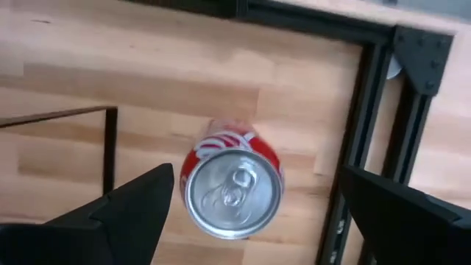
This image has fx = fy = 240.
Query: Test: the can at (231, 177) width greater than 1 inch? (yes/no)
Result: yes
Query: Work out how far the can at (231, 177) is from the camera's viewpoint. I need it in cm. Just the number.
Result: 14.5
